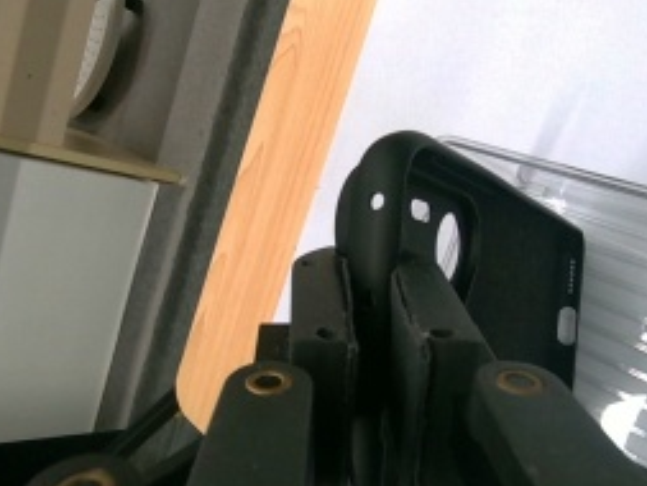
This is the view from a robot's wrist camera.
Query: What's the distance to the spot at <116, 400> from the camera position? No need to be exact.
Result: 149cm
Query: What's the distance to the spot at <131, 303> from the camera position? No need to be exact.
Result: 143cm
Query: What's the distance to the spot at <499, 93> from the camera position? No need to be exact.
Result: 26cm
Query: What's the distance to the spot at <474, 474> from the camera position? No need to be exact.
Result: 7cm
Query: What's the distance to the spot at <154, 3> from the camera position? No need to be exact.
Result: 162cm
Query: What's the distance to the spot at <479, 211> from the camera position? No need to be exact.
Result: 17cm
